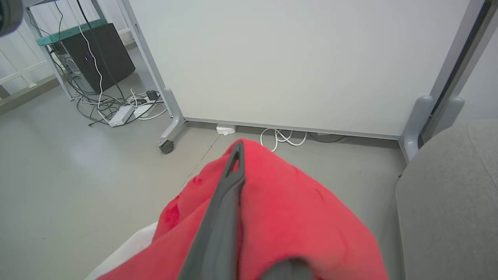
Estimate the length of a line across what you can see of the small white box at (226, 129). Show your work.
Actual size ≈ 9.6 cm
Edge pixels: (216, 129), (235, 130)
Size in pixels = √((235 - 216)² + (130 - 129)²) = 19 px
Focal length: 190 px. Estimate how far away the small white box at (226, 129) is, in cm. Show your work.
Distance from the camera = focal length · actual size / size in pixels = 190 · 9.6 / 19 = 96.0 cm
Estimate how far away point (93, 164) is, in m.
0.903
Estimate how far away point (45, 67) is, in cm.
188.8
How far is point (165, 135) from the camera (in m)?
0.876
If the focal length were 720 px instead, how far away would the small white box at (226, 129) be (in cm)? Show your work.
Distance from the camera = focal length · actual size / size in pixels = 720 · 9.6 / 19 = 363.8 cm
